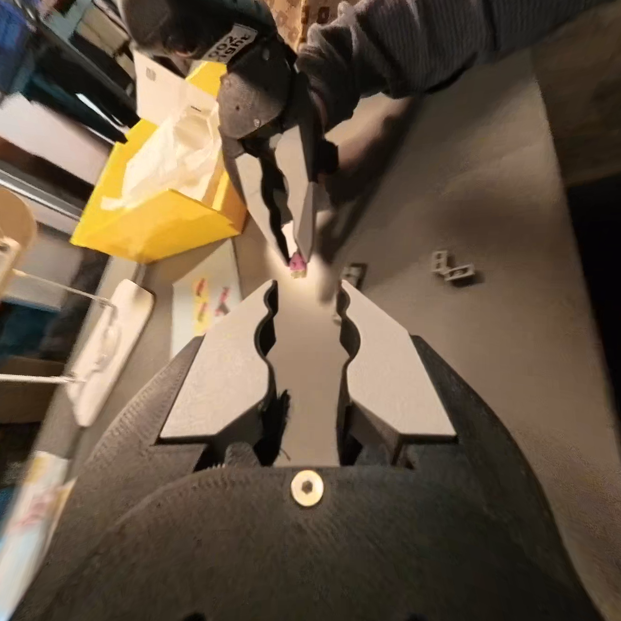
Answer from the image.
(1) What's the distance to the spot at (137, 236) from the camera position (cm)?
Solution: 37.4
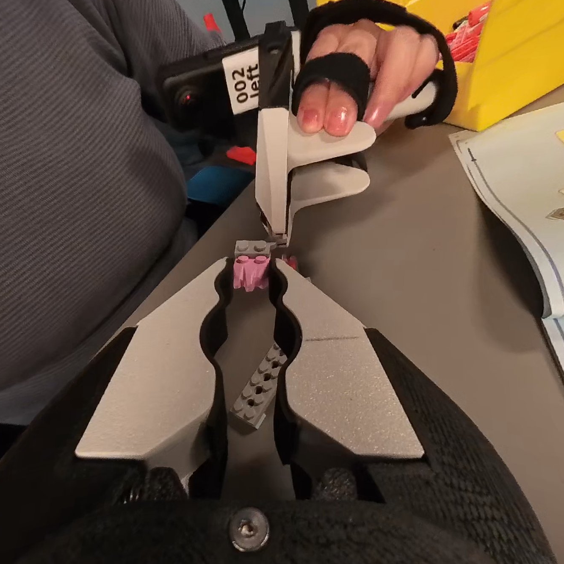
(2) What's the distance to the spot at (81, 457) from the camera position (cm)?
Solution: 6.0
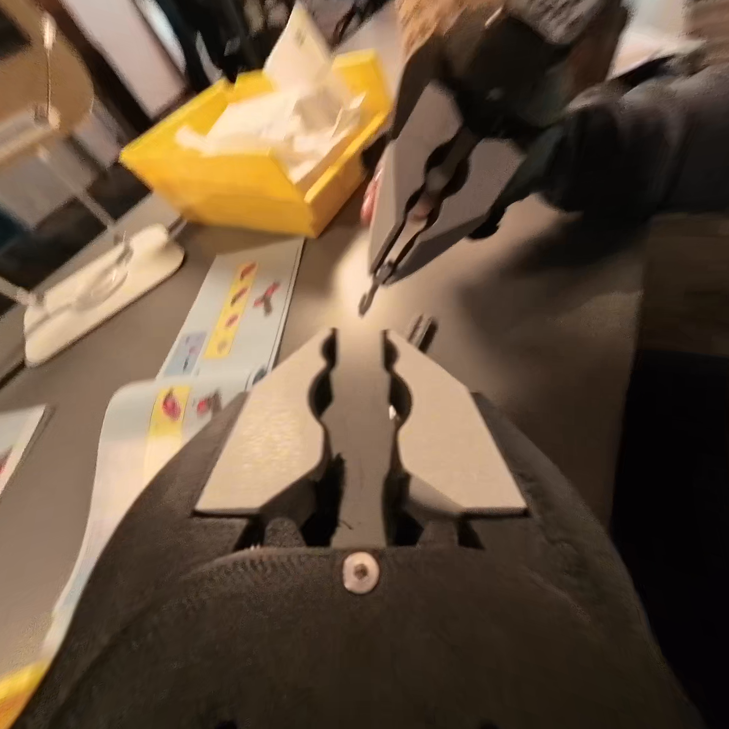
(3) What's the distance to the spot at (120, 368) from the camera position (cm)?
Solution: 32.4
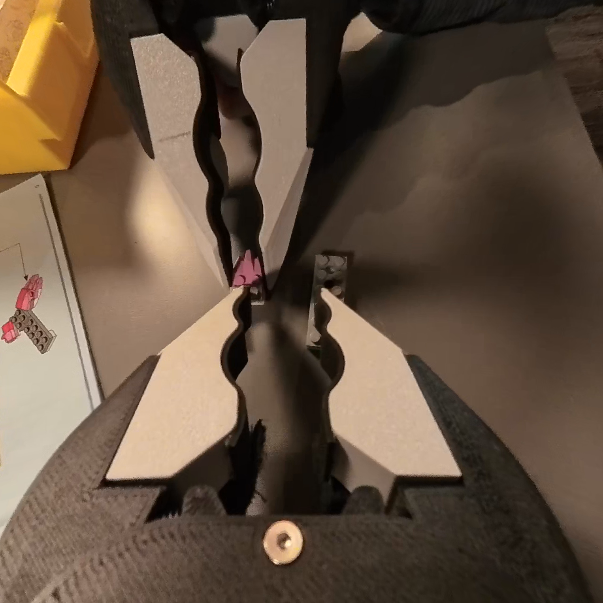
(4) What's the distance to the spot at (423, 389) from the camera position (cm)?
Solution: 8.4
